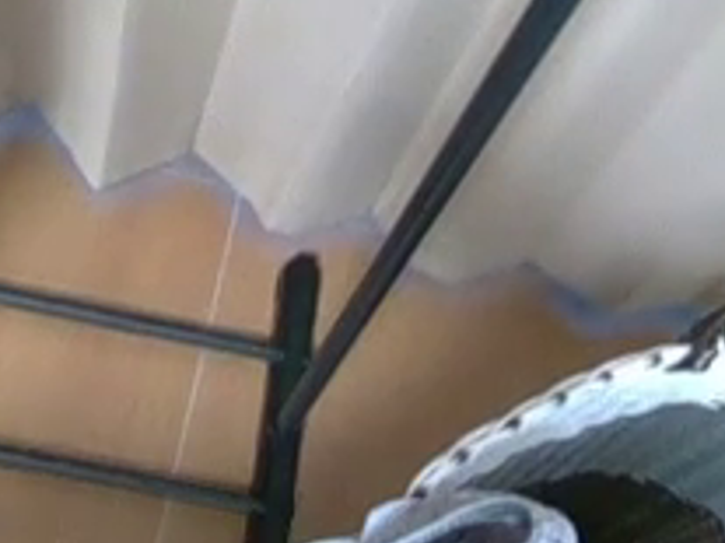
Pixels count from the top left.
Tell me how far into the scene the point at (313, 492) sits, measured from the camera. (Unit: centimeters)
The camera is 108.3 cm from the point at (313, 492).
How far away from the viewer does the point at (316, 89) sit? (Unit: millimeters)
Roughly 1078 mm from the viewpoint.
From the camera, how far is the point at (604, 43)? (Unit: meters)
It's roughly 0.990 m from the lens.
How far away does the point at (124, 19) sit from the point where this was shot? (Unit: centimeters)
99.4 cm, roughly.
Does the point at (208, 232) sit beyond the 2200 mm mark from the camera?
No
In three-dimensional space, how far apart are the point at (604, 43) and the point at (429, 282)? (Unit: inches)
Around 13.3 in.
